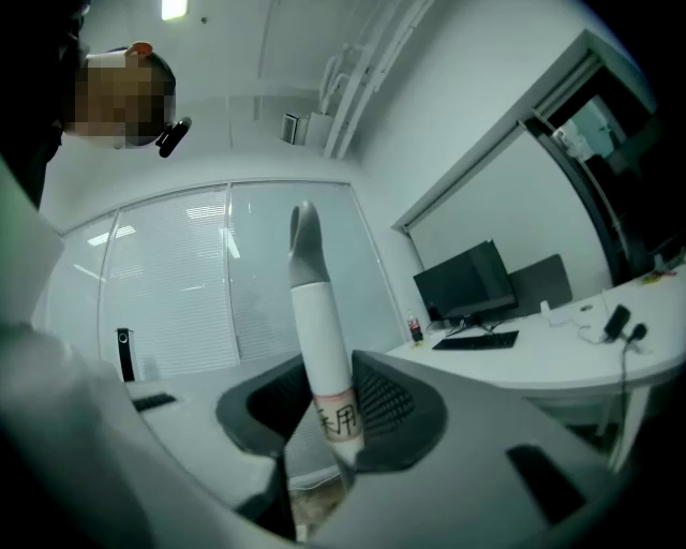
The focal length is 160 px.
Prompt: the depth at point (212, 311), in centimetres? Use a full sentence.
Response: By my estimate, point (212, 311) is 82.6 cm from the camera.

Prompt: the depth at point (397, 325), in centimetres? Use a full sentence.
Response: By my estimate, point (397, 325) is 119.3 cm from the camera.

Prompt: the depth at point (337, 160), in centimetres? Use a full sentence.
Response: By my estimate, point (337, 160) is 164.5 cm from the camera.

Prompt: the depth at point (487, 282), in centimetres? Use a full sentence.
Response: By my estimate, point (487, 282) is 65.8 cm from the camera.

